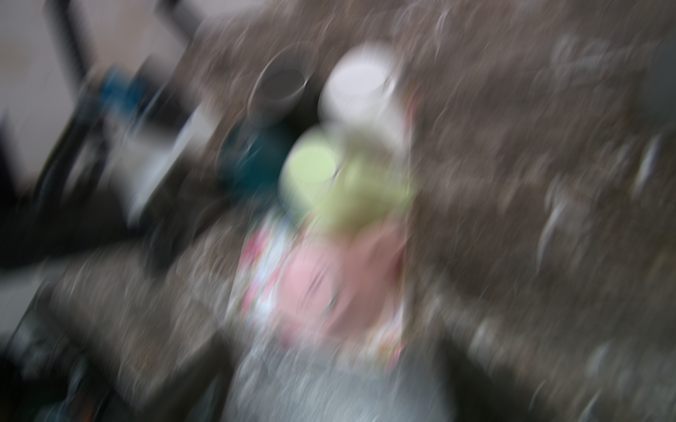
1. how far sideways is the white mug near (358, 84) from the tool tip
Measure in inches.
0.8 in to the right
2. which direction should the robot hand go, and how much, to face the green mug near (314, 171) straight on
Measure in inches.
0.8 in to the left, 1.1 in up
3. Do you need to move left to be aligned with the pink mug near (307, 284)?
yes
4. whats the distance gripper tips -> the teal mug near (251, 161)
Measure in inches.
approximately 7.0 in
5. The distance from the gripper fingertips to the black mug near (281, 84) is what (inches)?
approximately 9.8 in
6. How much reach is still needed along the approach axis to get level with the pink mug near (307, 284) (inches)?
approximately 2.3 in
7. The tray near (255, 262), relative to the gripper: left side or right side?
left
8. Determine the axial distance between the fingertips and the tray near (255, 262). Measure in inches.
approximately 7.5 in
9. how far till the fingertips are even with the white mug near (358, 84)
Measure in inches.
approximately 7.8 in
